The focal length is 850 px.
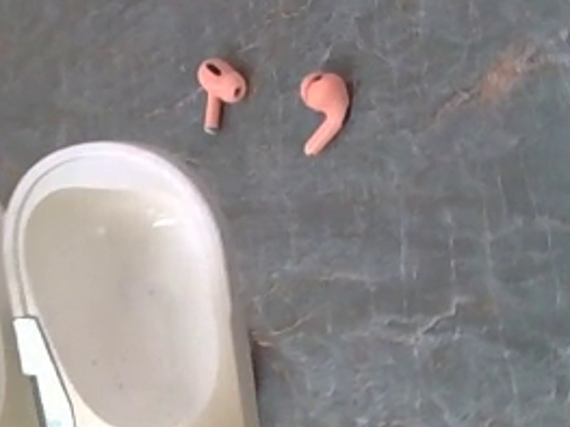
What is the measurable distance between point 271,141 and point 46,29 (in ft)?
0.774

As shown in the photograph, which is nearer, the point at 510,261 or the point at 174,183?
the point at 174,183

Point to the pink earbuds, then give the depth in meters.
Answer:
(217,89), 0.364 meters

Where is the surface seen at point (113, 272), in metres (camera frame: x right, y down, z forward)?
(-0.017, 0.006, 0.083)

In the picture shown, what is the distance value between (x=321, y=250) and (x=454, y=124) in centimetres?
7.5

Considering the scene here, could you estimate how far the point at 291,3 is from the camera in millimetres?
345

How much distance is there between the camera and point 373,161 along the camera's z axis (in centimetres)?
30.7

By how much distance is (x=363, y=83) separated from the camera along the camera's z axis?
313 millimetres

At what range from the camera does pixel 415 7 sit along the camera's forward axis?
29.5cm

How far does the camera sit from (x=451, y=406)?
0.910 ft

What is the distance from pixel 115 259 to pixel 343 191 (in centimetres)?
24.0

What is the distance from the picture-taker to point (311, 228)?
33.1cm

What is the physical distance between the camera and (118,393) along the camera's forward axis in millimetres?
85

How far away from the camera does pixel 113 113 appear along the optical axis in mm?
452

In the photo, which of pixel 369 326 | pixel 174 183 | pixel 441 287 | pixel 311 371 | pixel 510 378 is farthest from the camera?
pixel 311 371

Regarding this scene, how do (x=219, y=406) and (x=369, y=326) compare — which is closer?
(x=219, y=406)

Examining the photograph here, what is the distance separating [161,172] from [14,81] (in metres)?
0.513

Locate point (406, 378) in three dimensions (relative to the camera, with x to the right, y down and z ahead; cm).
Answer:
(4.1, 5.6, 29.2)
